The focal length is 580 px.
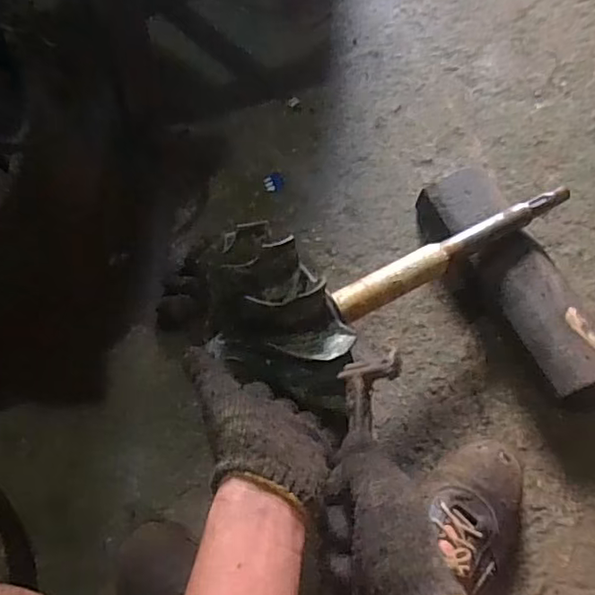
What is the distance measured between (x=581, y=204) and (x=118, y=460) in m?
0.68

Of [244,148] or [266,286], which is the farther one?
[244,148]

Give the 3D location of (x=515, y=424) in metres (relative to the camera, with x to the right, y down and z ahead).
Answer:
(0.257, 0.151, 0.693)

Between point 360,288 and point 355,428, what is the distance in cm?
18.8

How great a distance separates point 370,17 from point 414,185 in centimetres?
29.5

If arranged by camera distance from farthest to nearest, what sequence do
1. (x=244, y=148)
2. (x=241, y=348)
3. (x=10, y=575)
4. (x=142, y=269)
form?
(x=244, y=148) > (x=142, y=269) > (x=10, y=575) > (x=241, y=348)

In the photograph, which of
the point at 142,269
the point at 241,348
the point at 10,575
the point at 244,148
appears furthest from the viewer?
the point at 244,148

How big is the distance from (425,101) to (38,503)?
2.403ft

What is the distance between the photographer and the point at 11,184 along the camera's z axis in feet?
1.98

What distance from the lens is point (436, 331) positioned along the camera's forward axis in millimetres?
733

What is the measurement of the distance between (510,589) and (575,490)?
13.8 centimetres

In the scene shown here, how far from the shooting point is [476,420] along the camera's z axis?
0.70 meters

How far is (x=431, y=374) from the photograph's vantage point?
719mm

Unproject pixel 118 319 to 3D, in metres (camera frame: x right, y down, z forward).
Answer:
(-0.227, 0.027, 0.724)

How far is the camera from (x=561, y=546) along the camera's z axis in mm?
651

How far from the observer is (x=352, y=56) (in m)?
0.87

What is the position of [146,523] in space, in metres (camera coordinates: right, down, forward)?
(-0.177, 0.265, 0.664)

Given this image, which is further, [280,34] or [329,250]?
[280,34]

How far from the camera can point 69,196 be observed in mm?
722

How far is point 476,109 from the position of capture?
2.747ft

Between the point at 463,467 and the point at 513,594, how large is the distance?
14.3 cm

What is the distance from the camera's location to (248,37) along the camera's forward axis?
0.90 metres

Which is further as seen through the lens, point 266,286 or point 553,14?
point 553,14
